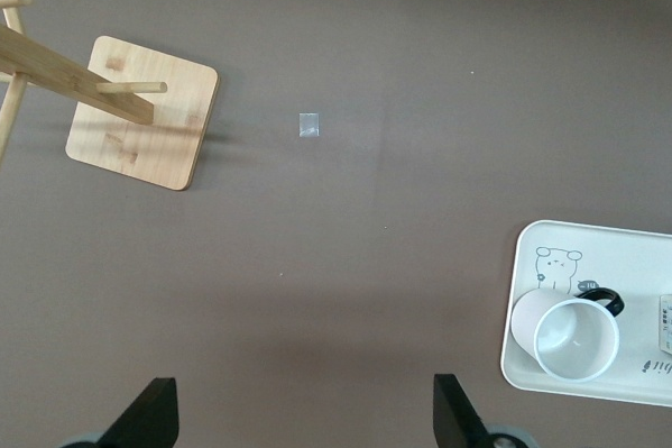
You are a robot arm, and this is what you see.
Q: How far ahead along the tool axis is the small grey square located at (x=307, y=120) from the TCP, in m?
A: Counting only the direction the gripper points, the small grey square located at (x=307, y=120) is ahead of the jaw tips by 0.400 m.
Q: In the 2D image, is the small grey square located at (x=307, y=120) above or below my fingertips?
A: The small grey square located at (x=307, y=120) appears above the fingertips in the 2D image.
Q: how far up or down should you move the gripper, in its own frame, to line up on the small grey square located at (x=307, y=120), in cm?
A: The TCP, moving up or down in the gripper frame to center on the small grey square located at (x=307, y=120), needs to go 15.5 cm up.
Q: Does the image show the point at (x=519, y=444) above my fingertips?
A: No.
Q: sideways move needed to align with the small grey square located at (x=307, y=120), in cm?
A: The off-center distance of the small grey square located at (x=307, y=120) from the gripper centerline is 2.5 cm to the left.
